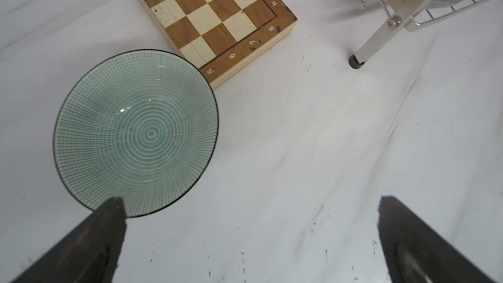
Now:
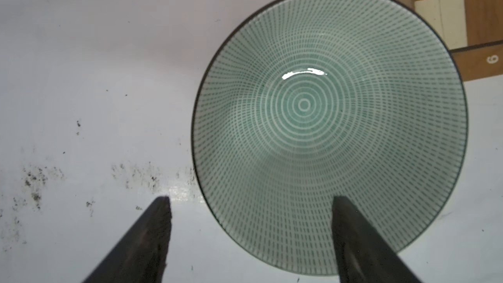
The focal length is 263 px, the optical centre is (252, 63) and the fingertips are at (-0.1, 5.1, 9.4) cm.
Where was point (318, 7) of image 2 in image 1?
[115, 69]
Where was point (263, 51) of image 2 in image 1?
[105, 110]
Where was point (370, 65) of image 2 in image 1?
[171, 87]
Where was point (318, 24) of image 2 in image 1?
[127, 79]
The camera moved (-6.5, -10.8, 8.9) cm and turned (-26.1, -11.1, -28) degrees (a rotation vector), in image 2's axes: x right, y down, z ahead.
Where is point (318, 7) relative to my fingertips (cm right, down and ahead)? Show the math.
In image 1: (115, 69)
Lens distortion: small
With the camera's turn undone = (115, 69) rotated by (26.1, 11.1, 28) degrees = (202, -110)
Disparity in y = -110 - 7 = -117 px
Pixels from centre = -110 - 63 = -173 px
Depth = (focal length * move down - pixels from centre * move ahead) / disparity = (263 * (-10.8) - (-173) * 8.9) / (-117) = (-2840.4 - (-1539.7)) / (-117) = -1300.7 / (-117) = 11.1 cm
Right of the camera ≈ 2.8 cm
Down from the camera ≈ -2.2 cm
Offset = (right, down, depth) - fingertips = (2.8, -2.2, 11.1) - (-0.1, 5.1, 9.4) = (2.9, -7.3, 1.7) cm
Would the fingertips close on that exact spot? no
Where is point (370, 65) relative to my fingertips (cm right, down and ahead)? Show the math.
In image 1: (171, 87)
Lens distortion: small
With the camera's turn undone = (171, 87) rotated by (26.1, 11.1, 28) degrees = (247, -63)
Disparity in y = -63 - 65 = -128 px
Pixels from centre = -63 - 63 = -126 px
Depth = (focal length * move down - pixels from centre * move ahead) / disparity = (263 * (-10.8) - (-126) * 8.9) / (-128) = (-2840.4 - (-1121.4)) / (-128) = -1719 / (-128) = 13.4 cm
Right of the camera = (x - centre x) * depth / focal length = (370 - 252) * 13.4 / 263 = 6.0 cm
Down from the camera = (y - centre y) * depth / focal length = (65 - 63) * 13.4 / 263 = 0.1 cm
Offset = (right, down, depth) - fingertips = (6.0, 0.1, 13.4) - (-0.1, 5.1, 9.4) = (6.1, -5.0, 4.0) cm
Would the fingertips close on that exact spot? no
